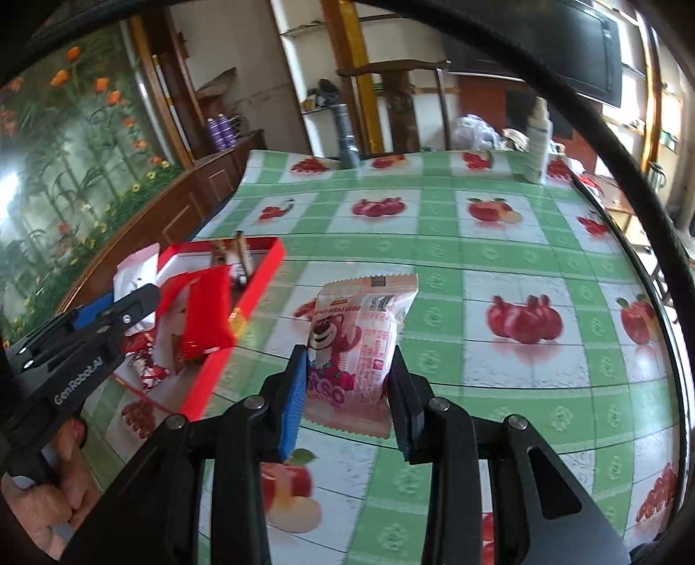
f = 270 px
distance camera to the spot at pixel x=328, y=364: 10 cm
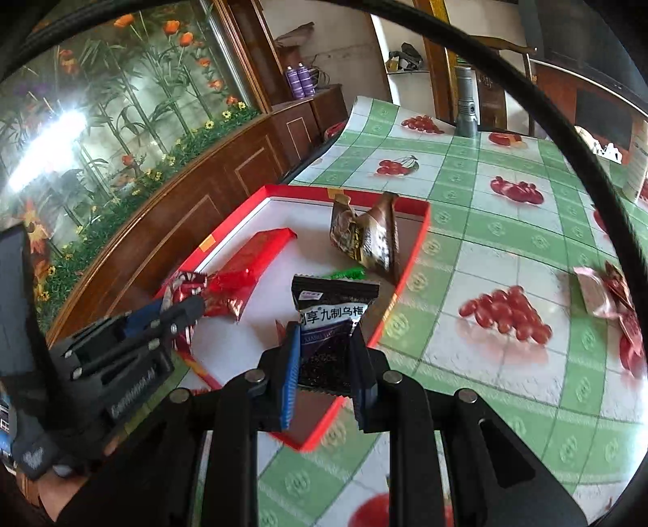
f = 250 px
distance camera to the spot at pixel x=214, y=106: 94 cm
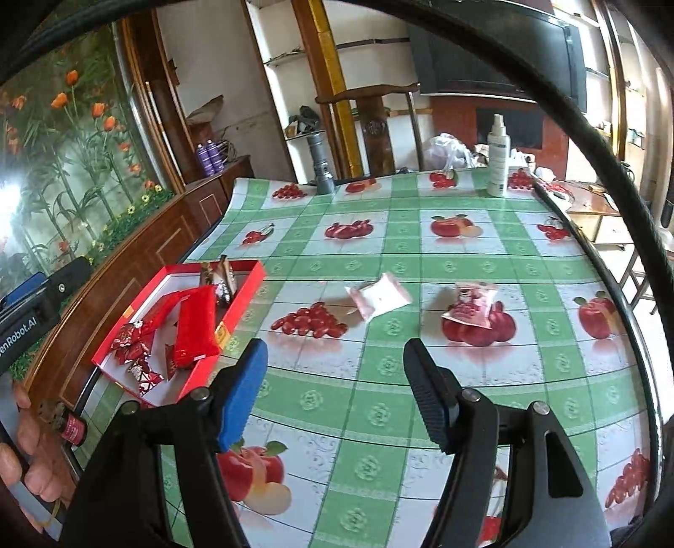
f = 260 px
distance camera to the spot at pixel x=298, y=104: 131 cm
